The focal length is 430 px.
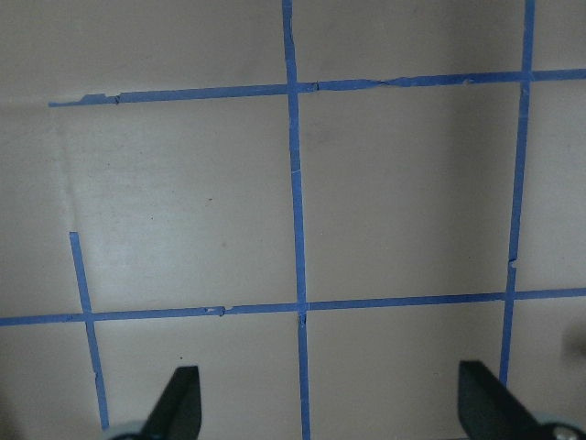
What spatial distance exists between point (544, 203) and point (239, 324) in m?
0.363

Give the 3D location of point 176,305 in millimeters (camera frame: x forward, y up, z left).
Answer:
(485, -96, 134)

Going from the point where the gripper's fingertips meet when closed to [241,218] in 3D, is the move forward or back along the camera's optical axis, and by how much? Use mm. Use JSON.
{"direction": "forward", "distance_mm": 300}

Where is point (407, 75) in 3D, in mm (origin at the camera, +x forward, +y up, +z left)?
(426, 146, -114)

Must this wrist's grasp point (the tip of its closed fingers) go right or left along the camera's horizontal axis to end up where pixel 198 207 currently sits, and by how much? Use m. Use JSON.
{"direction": "left", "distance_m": 0.115}

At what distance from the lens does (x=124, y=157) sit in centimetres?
44.3

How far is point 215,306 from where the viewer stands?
485 millimetres

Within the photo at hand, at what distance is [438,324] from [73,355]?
16.83 inches

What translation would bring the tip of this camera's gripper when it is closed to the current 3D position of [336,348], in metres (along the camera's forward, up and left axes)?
(0.339, -0.092, -0.038)

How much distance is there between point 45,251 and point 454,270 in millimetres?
455

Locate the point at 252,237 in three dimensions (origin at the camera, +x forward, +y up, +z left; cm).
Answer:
(46.6, -1.8, 4.6)

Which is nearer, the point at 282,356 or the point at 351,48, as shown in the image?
the point at 351,48

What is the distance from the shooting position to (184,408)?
0.417 ft

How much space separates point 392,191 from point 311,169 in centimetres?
9.0

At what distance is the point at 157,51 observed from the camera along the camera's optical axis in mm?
418

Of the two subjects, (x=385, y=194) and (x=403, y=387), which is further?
(x=403, y=387)

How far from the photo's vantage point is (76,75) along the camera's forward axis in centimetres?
42.3

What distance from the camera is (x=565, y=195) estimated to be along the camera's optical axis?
1.500 ft

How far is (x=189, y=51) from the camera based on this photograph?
1.373 feet

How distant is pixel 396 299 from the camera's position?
485 millimetres

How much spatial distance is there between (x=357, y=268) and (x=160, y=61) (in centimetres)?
29.7

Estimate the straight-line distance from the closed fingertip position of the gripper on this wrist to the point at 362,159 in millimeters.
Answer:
317

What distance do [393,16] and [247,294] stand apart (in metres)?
0.326

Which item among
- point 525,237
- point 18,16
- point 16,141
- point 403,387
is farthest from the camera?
point 403,387

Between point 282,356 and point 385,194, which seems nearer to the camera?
point 385,194

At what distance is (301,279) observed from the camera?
0.478 metres

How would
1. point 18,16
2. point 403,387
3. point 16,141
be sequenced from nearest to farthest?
point 18,16 < point 16,141 < point 403,387
